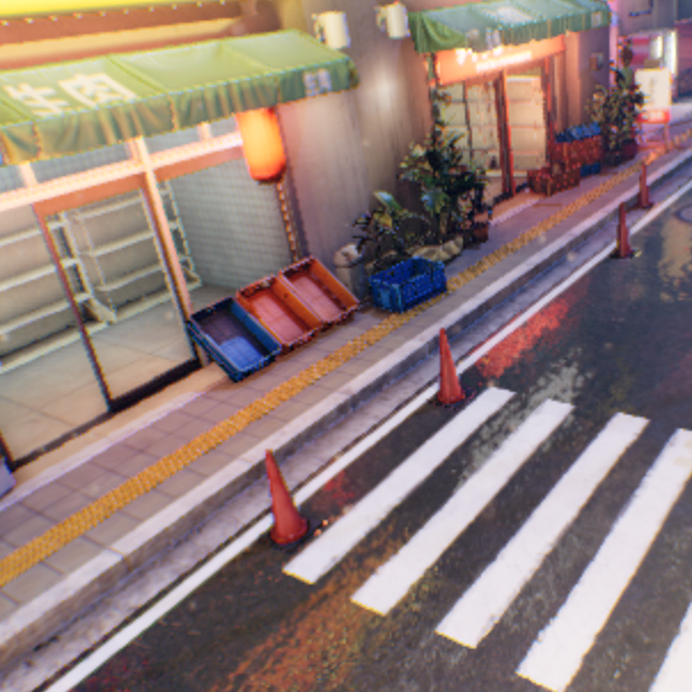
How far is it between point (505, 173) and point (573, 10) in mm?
3184

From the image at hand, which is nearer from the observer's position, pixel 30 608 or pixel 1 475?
pixel 30 608

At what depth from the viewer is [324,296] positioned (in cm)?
1013

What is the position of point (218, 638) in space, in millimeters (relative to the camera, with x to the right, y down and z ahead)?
(-853, 2121, 5652)

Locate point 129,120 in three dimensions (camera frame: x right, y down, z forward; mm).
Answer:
(-1836, -2031, 7119)

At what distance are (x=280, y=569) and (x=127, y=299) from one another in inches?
269

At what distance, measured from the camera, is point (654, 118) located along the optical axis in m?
16.2

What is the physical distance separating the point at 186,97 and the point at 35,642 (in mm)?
4859

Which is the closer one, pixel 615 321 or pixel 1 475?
pixel 1 475

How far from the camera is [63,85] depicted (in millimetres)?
7312

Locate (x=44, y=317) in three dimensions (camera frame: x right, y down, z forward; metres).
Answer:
(-3.79, -0.39, 10.70)

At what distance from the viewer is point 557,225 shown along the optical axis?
39.9 feet

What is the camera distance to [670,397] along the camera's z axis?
7.15 meters

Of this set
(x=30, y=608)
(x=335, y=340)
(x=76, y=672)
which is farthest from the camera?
(x=335, y=340)

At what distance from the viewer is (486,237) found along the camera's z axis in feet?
39.4

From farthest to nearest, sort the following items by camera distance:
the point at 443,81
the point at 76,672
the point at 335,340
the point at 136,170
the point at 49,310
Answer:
the point at 443,81 > the point at 49,310 > the point at 335,340 > the point at 136,170 > the point at 76,672

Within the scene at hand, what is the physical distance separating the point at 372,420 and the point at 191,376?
8.26 ft

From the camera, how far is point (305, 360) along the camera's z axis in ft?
29.9

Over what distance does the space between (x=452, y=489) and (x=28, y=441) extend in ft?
15.3

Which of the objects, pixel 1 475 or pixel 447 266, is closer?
pixel 1 475

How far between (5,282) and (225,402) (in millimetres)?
3803

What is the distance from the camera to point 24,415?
919 centimetres

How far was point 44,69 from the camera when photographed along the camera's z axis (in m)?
7.31
